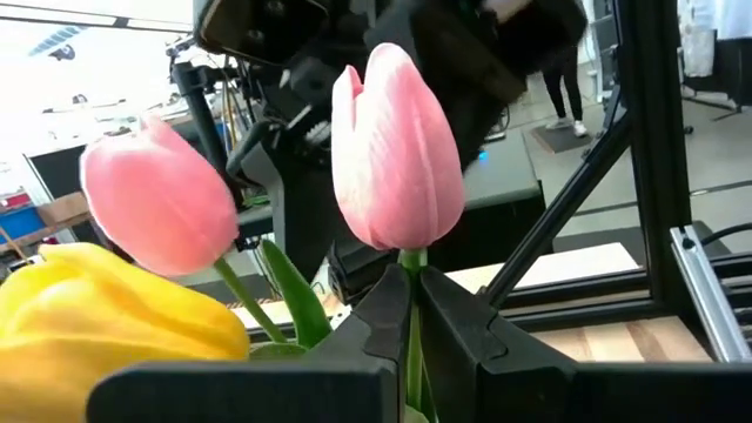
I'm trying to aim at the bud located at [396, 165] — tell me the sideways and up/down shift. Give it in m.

left by 0.006 m, then up by 0.036 m

